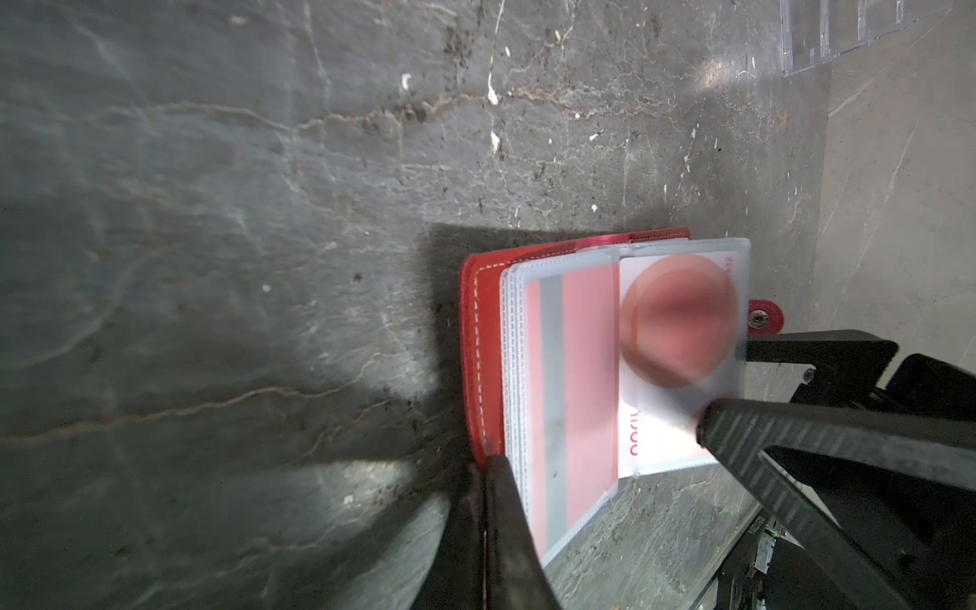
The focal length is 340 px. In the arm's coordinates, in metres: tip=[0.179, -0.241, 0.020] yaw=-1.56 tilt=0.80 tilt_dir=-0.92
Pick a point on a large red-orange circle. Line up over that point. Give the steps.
Large red-orange circle: at (678, 322)
Where the gripper would land: (460, 469)
Gap right in the image ~ 0.090 m
Gap up in the image ~ 0.038 m
Image right, in the arm's axes = (cos(yaw), sin(yaw)) = (cos(-1.56), sin(-1.56)) = (0.011, -1.000)
Image up, in the arm's axes = (-sin(yaw), cos(yaw)) = (1.000, 0.011)
Move = gap right * image right + gap up * image up = 0.090 * (0.011, -1.000) + 0.038 * (1.000, 0.011) = (0.039, -0.090) m
Goal = tip + move = (0.179, -0.241) + (0.039, -0.090) = (0.218, -0.331) m
Length of the move = sqrt(0.039**2 + (-0.090)**2) = 0.098 m
Lined up already (within 0.02 m)? 0.098 >= 0.02, so no
